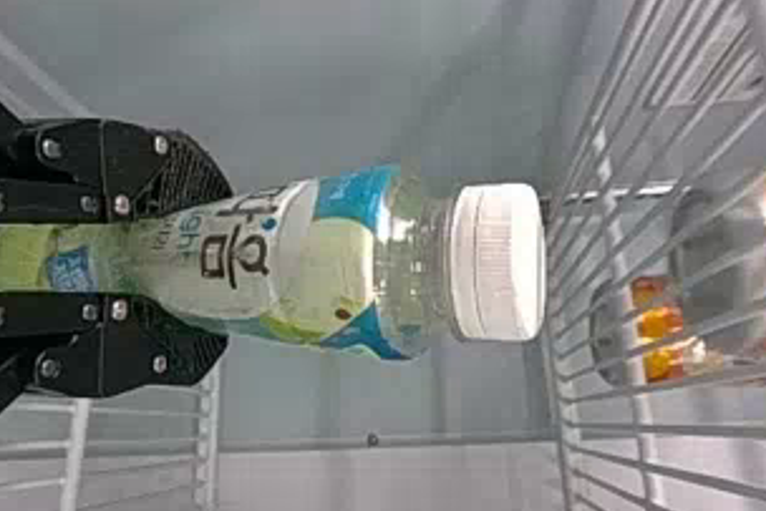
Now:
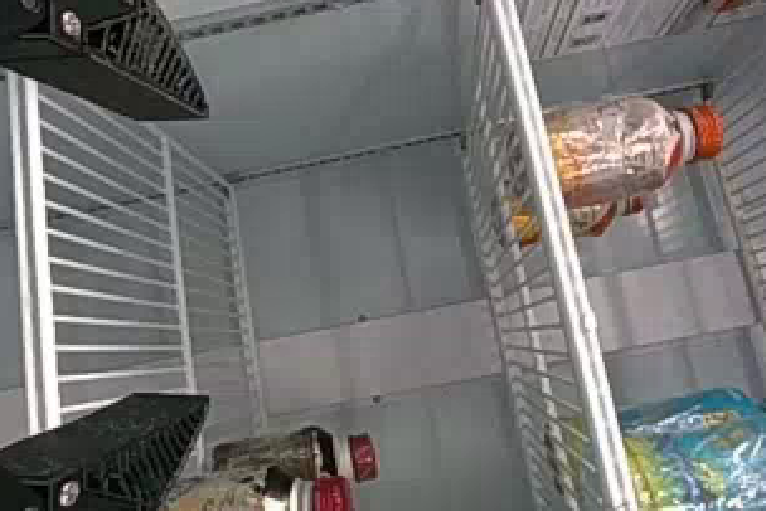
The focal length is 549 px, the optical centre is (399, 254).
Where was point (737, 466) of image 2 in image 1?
out of view
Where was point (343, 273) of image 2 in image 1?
[356, 371]
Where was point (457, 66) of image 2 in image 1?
[567, 96]
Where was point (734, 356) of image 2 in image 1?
out of view
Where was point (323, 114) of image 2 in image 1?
[358, 146]
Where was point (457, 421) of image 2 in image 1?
out of view
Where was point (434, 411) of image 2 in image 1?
out of view
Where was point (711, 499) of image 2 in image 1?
out of view
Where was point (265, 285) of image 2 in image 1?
[247, 373]
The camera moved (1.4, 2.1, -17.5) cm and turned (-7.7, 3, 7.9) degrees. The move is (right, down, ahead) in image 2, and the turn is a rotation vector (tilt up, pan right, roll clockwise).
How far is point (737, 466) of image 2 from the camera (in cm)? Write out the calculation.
Same point in image 1: out of view, so can't triangulate
Depth ≈ 30.4 cm
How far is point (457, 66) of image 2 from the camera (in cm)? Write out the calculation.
Same point in image 1: (567, 96)
Lens distortion: small
Without the rotation = (567, 96) rotated by (7.7, -3, -7.9) degrees = (515, -6)
Disparity in y = -6 − 66 = -72 px
Pixels from centre = -6 − 254 = -260 px
Depth = (focal length × move down − pixels from centre × move ahead) / disparity = (549 × 2.1 − (-260) × (-17.5)) / (-72) = (1152.9 − 4550) / (-72) = -3397.1 / (-72) = 47.2 cm
